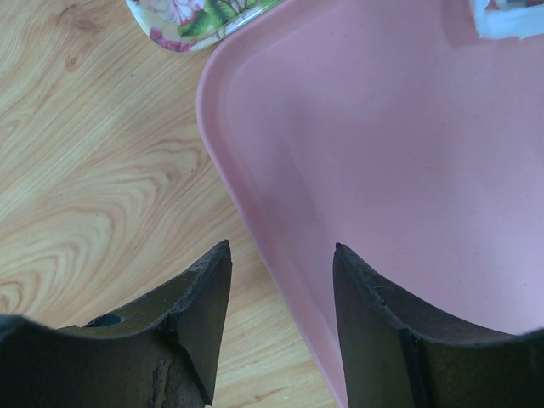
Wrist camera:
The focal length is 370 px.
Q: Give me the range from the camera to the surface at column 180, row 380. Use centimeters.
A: 7.5 cm.
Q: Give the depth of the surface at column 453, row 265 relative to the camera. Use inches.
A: 6.1 in.
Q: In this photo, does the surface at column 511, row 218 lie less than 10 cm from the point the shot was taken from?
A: No.
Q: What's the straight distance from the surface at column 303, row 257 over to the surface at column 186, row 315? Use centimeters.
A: 9.8 cm.
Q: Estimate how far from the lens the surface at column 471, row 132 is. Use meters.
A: 0.141 m.
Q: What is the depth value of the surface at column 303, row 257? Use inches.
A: 6.8 in.
